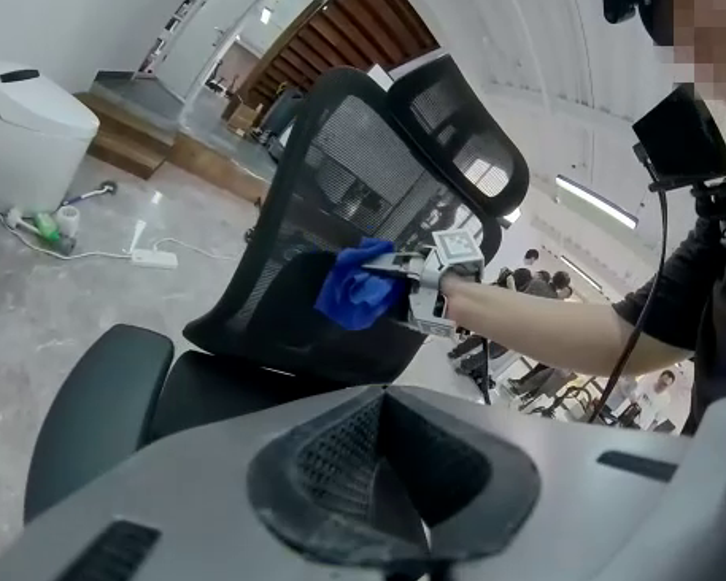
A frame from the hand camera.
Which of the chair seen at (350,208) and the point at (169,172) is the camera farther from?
The point at (169,172).
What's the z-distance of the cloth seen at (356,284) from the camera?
1.1 ft.
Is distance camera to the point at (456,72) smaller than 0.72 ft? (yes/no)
No.
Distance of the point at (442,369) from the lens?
7.5 ft.
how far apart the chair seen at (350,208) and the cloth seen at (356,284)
0.4 ft.
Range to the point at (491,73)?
6.6 ft.
